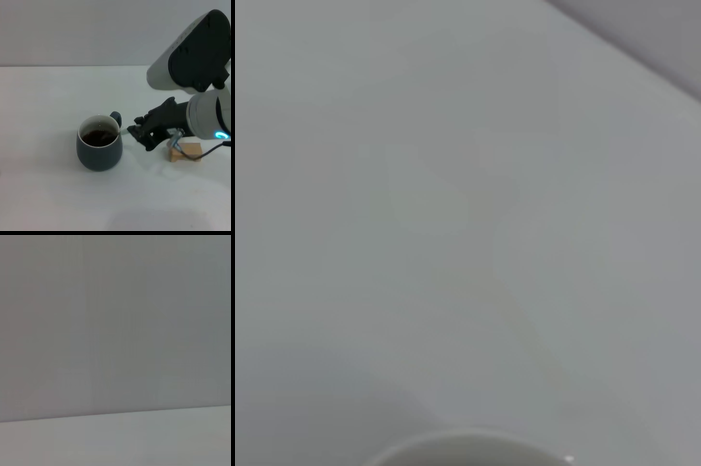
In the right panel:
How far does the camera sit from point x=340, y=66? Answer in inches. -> 20.6
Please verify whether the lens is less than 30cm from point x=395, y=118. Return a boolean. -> false
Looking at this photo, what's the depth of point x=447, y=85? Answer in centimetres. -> 52.3
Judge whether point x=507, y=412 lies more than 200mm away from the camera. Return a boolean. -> true
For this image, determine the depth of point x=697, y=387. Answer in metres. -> 0.426
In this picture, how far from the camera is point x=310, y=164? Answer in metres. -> 0.476
